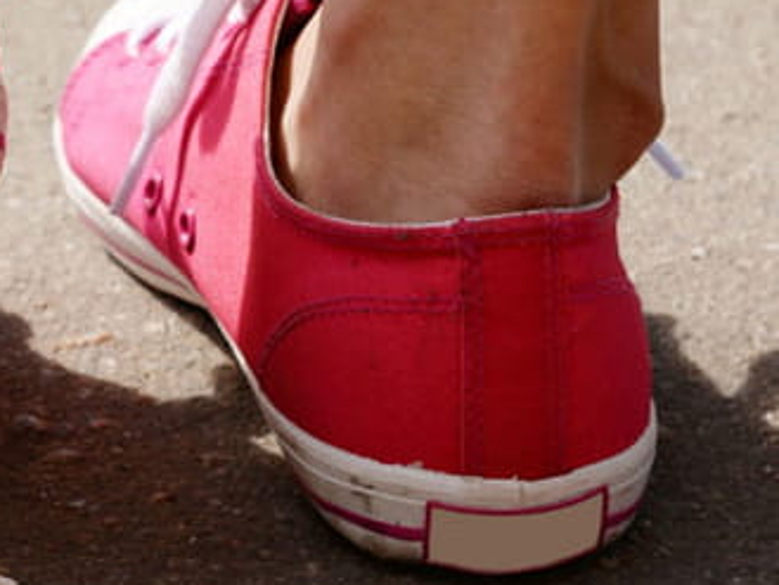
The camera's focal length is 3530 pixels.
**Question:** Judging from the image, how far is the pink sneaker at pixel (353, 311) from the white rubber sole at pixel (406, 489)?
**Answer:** 3.7 cm.

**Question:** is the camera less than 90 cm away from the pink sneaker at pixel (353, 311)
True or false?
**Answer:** True.

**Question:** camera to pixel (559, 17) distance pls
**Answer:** 68.6 cm.

